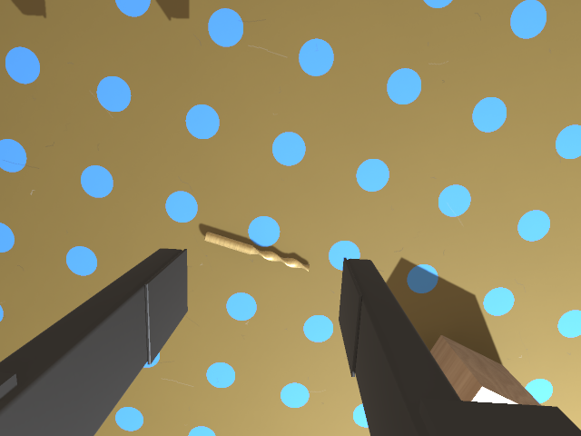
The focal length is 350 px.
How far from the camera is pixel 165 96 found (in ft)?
0.641

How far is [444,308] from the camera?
22.0cm

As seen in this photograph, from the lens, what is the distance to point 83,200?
208 millimetres

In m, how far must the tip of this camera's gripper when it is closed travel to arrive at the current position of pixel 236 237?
0.095

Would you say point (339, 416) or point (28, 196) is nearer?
point (28, 196)

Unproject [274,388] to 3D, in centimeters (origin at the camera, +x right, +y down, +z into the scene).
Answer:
(-1.1, 11.5, 23.3)

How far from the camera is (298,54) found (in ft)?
0.625

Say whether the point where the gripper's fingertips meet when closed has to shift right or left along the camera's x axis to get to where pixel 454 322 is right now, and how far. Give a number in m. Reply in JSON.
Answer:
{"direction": "right", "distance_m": 0.115}

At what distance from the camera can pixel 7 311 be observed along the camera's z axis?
0.730 feet

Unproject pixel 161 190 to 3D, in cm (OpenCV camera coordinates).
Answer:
(-7.7, -1.7, 20.6)

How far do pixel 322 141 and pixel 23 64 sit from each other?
0.567ft

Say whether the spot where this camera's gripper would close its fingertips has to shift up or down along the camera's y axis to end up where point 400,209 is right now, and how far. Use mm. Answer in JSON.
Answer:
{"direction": "up", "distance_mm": 28}

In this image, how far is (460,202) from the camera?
206 millimetres

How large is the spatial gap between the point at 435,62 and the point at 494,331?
0.559 ft

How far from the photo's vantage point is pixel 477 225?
20.9 centimetres

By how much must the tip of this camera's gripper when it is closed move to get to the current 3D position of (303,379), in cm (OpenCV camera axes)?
(1.8, 8.5, 11.1)

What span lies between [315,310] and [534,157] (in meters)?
0.158

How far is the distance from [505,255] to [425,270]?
1.94 inches

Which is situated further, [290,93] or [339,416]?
[339,416]

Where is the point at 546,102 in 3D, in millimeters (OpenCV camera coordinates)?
(145, -65, 195)

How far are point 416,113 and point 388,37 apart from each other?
0.044 meters

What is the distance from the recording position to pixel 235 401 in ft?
0.771

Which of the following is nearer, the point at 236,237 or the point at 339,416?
the point at 236,237

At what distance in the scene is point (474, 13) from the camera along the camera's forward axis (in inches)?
7.31

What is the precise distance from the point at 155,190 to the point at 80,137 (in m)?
0.051
